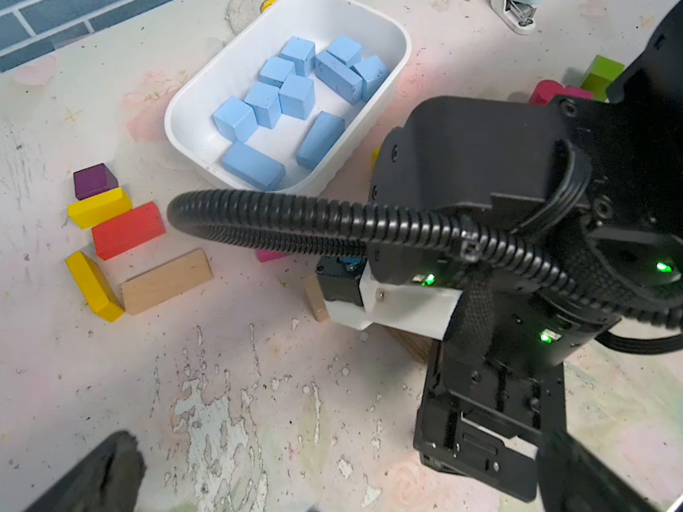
How far apart are the jaw tips and the yellow rectangular brick seen at (96, 209) in centimeters? Digits only. Answer: 36.6
Is the blue block seen at (245, 161) beyond where the jaws end up after a 20 centimeters advance along their pointing direction? Reply YES or NO. Answer: YES
How far must the arm move sideways so the gripper is aligned with the blue block seen at (245, 161) in centimeters? Digits only. Positive means right. Answer: -8.8
